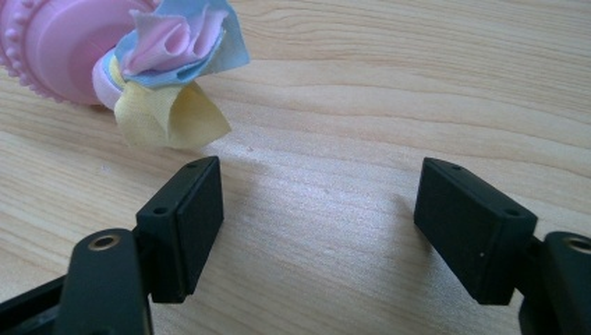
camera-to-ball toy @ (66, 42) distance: 8.8 centimeters.
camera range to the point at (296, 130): 11.9 centimeters.
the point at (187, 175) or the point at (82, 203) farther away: The point at (82, 203).
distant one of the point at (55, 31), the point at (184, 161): The point at (184, 161).
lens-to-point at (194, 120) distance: 9.2 centimeters.
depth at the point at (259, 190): 10.7 centimeters.
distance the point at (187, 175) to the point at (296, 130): 5.3 centimeters.
